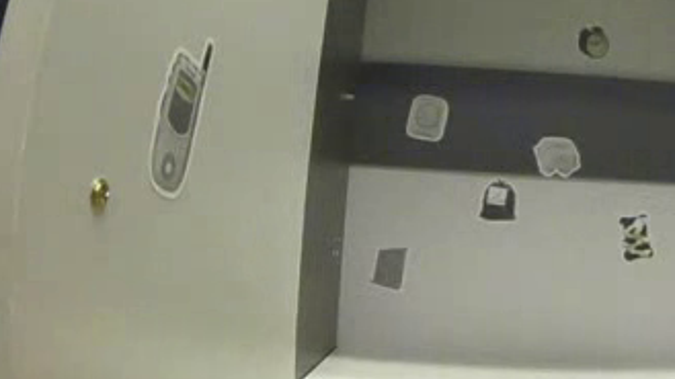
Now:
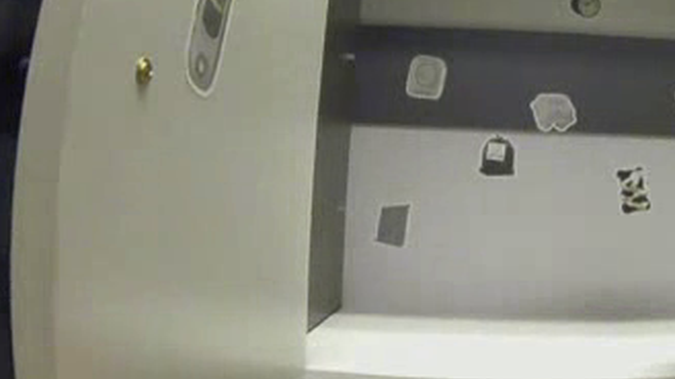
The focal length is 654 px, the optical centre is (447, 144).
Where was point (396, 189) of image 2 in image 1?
[394, 232]
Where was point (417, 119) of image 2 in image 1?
[417, 161]
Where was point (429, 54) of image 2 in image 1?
[431, 94]
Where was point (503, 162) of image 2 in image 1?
[504, 207]
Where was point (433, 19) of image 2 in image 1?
[437, 57]
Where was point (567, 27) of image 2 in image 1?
[574, 68]
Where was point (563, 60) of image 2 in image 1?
[569, 102]
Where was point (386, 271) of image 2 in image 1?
[382, 315]
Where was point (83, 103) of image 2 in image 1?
[27, 248]
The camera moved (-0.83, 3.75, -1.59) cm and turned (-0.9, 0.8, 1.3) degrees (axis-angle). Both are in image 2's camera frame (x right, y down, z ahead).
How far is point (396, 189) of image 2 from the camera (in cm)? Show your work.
In image 1: (394, 232)
Lens distortion: too large to triangulate
Depth by eye ≈ 67.6 cm
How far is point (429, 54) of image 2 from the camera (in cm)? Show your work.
In image 1: (431, 94)
Lens distortion: too large to triangulate
Depth by eye ≈ 68.0 cm
